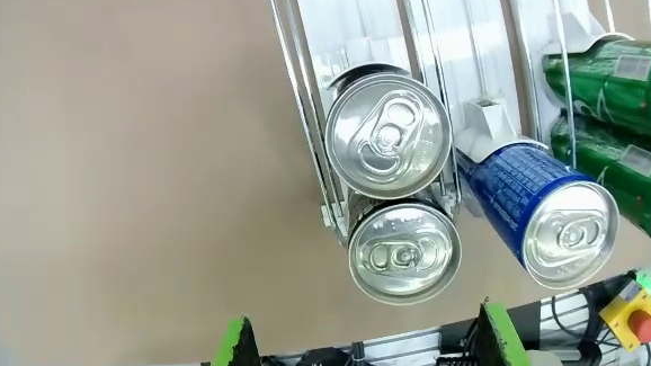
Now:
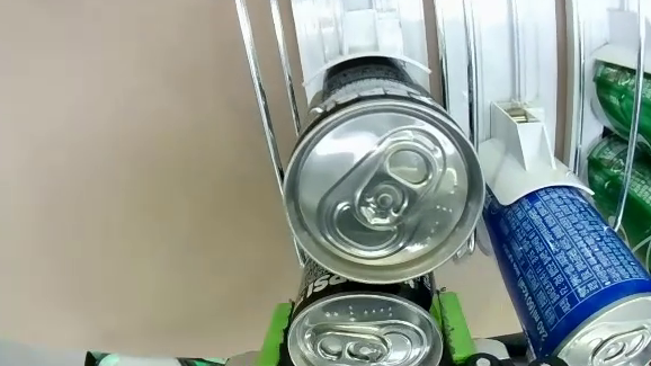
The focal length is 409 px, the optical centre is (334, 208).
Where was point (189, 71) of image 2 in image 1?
[231, 97]
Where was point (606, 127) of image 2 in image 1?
[562, 109]
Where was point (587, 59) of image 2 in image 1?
[535, 56]
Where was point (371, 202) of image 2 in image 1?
[381, 140]
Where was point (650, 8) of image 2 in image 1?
[583, 9]
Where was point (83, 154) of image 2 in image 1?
[139, 172]
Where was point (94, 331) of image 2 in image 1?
[139, 341]
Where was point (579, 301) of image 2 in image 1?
[533, 194]
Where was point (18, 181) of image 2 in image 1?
[74, 202]
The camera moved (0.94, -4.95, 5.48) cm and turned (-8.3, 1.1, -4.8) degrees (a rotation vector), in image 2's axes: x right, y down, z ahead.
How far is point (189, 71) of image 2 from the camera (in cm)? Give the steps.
Same point in image 1: (231, 97)
Lens distortion: too large to triangulate
Estimated depth ~ 20.9 cm
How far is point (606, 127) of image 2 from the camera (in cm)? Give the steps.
Same point in image 1: (562, 109)
Lens distortion: too large to triangulate
Estimated depth ~ 20.1 cm
